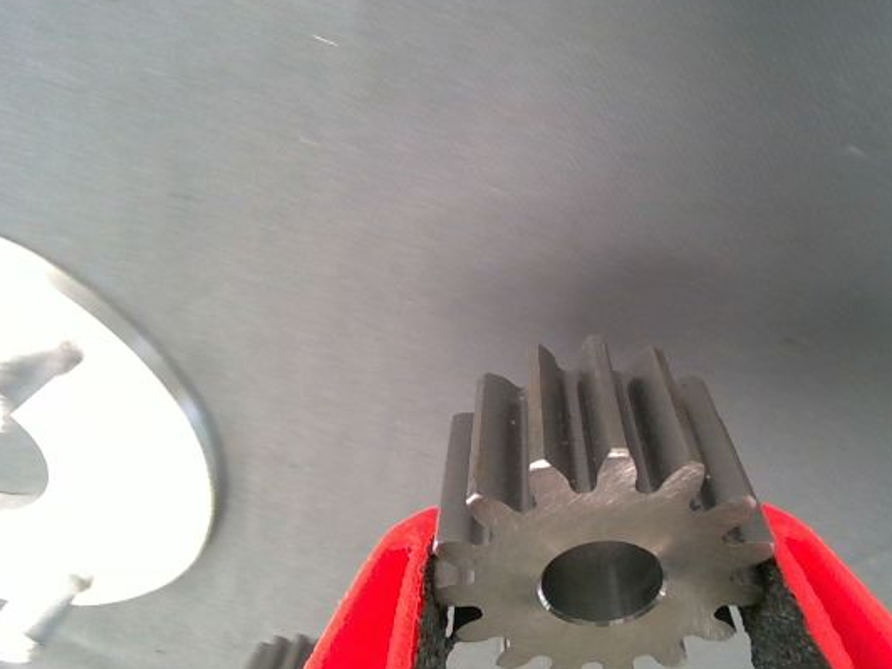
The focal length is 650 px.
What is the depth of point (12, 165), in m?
0.136
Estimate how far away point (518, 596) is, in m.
0.081
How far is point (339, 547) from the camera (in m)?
0.200
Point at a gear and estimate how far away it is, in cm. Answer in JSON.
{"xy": [601, 537], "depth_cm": 7.6}
